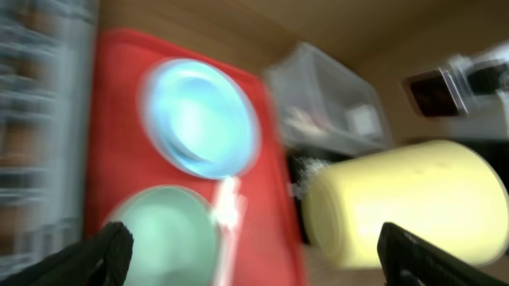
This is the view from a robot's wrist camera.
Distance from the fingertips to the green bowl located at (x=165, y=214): 23.7 cm.
